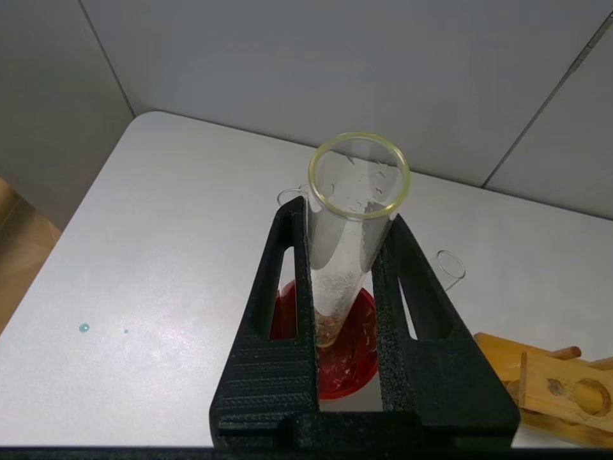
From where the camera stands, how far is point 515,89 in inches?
12.72

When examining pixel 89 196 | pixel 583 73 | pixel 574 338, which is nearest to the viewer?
pixel 583 73

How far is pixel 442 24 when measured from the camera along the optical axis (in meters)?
0.292

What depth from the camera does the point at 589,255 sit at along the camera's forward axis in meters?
0.405

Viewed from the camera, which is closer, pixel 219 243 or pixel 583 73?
pixel 583 73

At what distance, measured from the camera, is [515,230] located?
414 mm

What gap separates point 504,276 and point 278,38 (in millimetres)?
297

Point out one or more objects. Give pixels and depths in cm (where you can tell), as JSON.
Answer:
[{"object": "emptied test tube", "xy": [352, 237]}, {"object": "dark red cup", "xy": [343, 358], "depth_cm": 30.5}]

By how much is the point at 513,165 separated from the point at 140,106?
0.409 metres

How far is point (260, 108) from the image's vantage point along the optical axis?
1.389 feet

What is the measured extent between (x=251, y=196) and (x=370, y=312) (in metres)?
0.195

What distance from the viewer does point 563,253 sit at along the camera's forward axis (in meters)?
0.405

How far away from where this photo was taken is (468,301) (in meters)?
0.379

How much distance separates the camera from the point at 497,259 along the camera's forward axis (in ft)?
1.311

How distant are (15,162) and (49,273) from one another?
1.626ft

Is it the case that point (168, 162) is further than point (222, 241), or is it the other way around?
point (168, 162)

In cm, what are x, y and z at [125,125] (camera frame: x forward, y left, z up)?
(52.2, 23.2, 13.4)

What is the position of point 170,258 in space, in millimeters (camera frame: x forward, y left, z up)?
(386, 128, -27)
